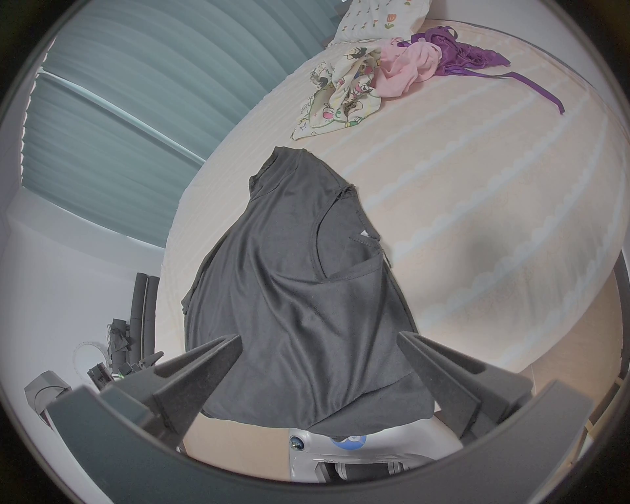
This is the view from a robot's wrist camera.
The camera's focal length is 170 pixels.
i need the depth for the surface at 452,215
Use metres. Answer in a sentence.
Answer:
The camera sees the surface at 452,215 at a depth of 0.154 m.
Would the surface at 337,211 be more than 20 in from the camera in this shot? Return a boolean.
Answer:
false
